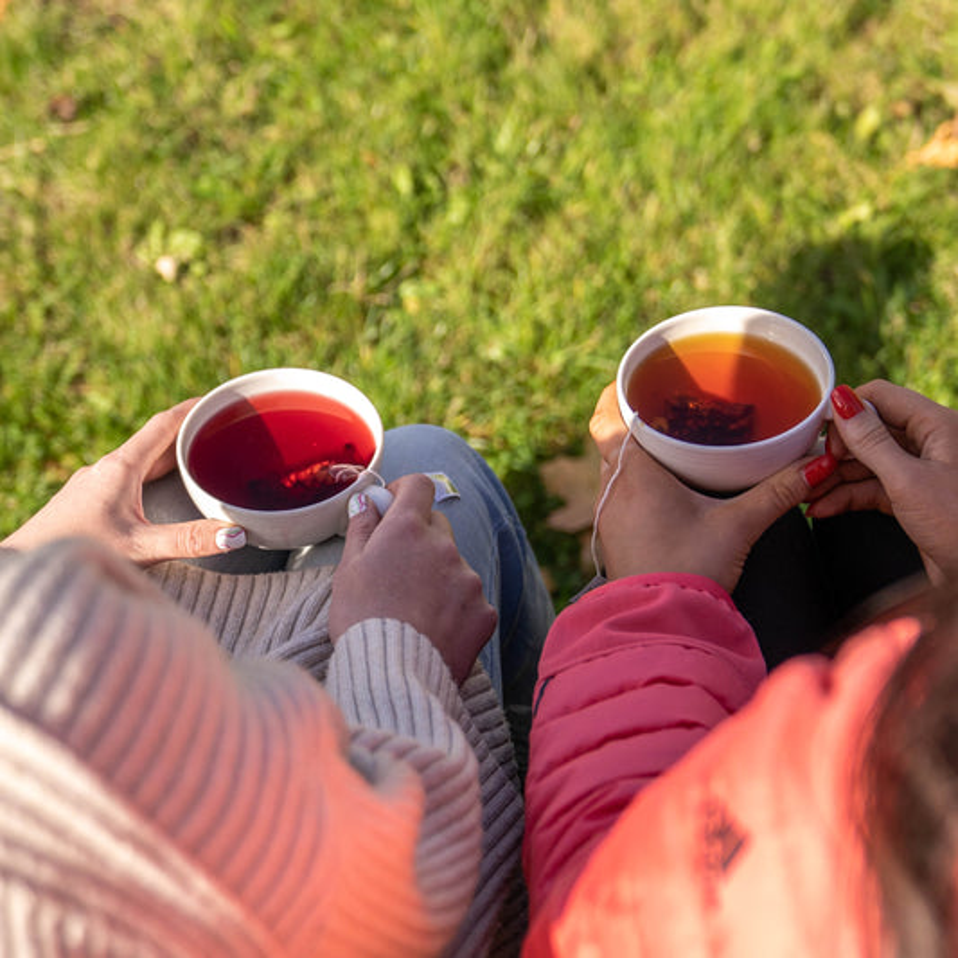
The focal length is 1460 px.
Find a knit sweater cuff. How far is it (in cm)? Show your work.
Pixel: (394, 682)
Opposite edges: (338, 640), (457, 730)
Size in the image = sqrt((457 - 338)^2 + (730 - 640)^2) = 149 px
Actual size: about 6.4 cm
Depth = focal length * actual size / size in the image = 1460 * 6.4 / 149 = 62.7 cm
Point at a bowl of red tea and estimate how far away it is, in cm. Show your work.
Pixel: (727, 394)
Opposite edges: (619, 401), (833, 385)
Size in the image = sqrt((833 - 619)^2 + (401 - 385)^2) = 215 px
Actual size: about 11.2 cm
Depth = focal length * actual size / size in the image = 1460 * 11.2 / 215 = 76.1 cm
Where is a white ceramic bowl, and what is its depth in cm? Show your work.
Pixel: (745, 453)
Opposite edges: (655, 457), (815, 335)
Size in the image = sqrt((815 - 655)^2 + (457 - 335)^2) = 201 px
Actual size: about 10.2 cm
Depth = focal length * actual size / size in the image = 1460 * 10.2 / 201 = 74.1 cm
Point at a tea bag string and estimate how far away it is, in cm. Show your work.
Pixel: (606, 496)
Opposite edges: (595, 574), (633, 412)
Size in the image = sqrt((633 - 595)^2 + (574 - 412)^2) = 166 px
Actual size: about 9.1 cm
Depth = focal length * actual size / size in the image = 1460 * 9.1 / 166 = 80.0 cm
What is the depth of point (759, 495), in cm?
73.8
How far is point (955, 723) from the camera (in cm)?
48.6
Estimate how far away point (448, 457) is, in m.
0.832
